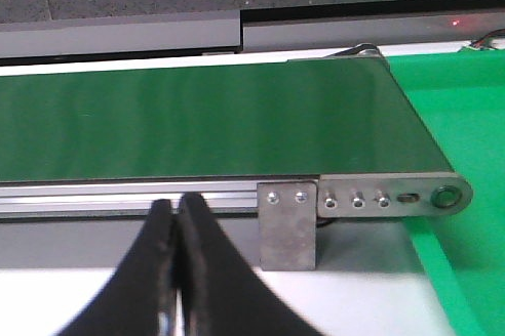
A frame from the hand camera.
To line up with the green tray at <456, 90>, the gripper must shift right.
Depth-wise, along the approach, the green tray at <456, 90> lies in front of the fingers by 336 millimeters.
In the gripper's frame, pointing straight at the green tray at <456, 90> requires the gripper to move down.
